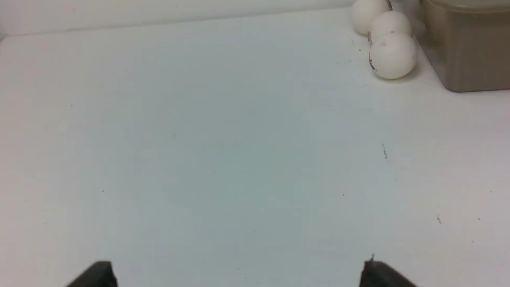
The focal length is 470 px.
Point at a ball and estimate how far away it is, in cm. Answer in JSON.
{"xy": [393, 53], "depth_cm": 39.5}
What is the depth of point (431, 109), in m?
0.38
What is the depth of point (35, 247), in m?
0.31
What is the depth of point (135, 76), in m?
0.47
